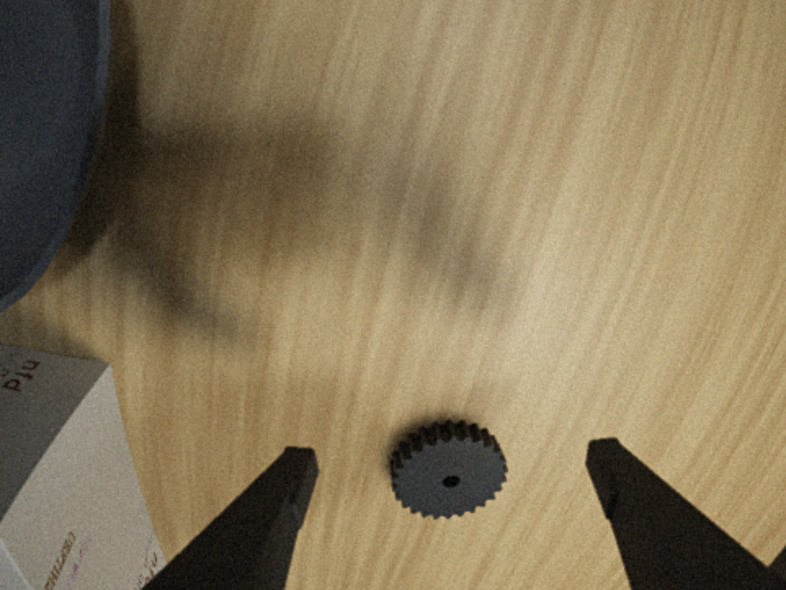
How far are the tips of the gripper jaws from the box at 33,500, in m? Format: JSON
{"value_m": 0.118}
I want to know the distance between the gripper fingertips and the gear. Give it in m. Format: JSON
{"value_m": 0.048}
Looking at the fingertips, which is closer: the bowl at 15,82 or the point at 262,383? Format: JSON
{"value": "point at 262,383"}
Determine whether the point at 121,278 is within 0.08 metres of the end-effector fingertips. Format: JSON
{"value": false}
